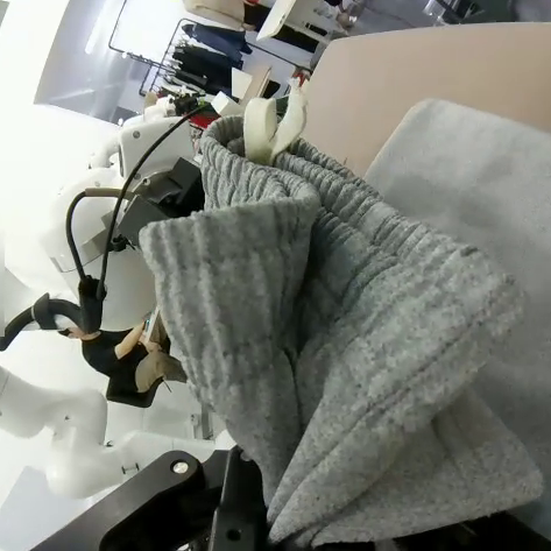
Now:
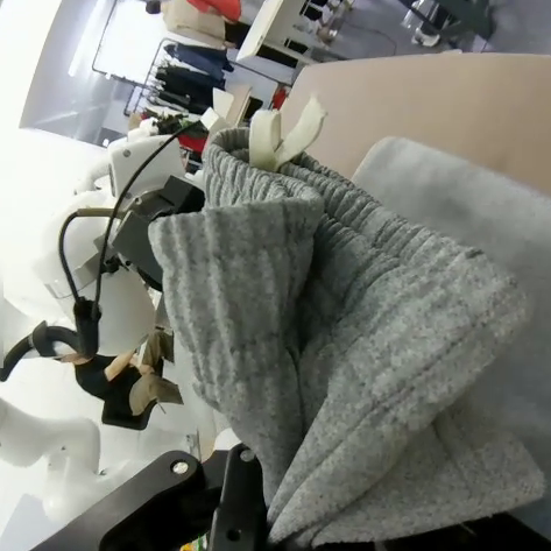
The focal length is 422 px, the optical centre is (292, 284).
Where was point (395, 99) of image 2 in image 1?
[432, 65]
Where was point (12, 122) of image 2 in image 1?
[26, 98]
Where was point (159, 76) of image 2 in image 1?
[176, 55]
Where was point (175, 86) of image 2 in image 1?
[192, 66]
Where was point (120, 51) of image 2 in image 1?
[138, 30]
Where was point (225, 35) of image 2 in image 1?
[244, 17]
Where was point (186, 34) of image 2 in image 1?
[205, 15]
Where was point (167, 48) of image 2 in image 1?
[185, 28]
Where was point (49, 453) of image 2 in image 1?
[53, 424]
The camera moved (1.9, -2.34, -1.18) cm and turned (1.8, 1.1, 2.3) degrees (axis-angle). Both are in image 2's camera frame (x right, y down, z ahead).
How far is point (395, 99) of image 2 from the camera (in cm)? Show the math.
Match in image 1: (432, 65)
Lens distortion: too large to triangulate
Depth by eye: about 35.5 cm
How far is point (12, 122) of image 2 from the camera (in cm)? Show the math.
Match in image 1: (26, 98)
Lens distortion: too large to triangulate
Depth by eye: about 305.0 cm
